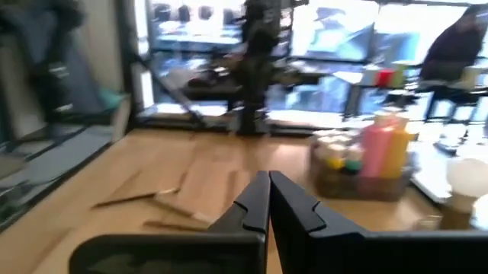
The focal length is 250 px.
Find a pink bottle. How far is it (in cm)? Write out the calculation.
Pixel: (377, 133)
Edges: (367, 177), (382, 111)
Span in pixels = sqrt((382 - 367)**2 + (177 - 111)**2) = 68 px
Physical span ~ 13.0 cm
Depth = focal length * physical span / span in pixels = 250 * 13.0 / 68 = 47.8 cm
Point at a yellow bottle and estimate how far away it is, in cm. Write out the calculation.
Pixel: (395, 158)
Edges: (389, 178), (407, 117)
Span in pixels = sqrt((407 - 389)**2 + (178 - 117)**2) = 64 px
Physical span ~ 12.2 cm
Depth = focal length * physical span / span in pixels = 250 * 12.2 / 64 = 47.7 cm
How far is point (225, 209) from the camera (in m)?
0.439
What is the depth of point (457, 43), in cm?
239.1
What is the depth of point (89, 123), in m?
0.781
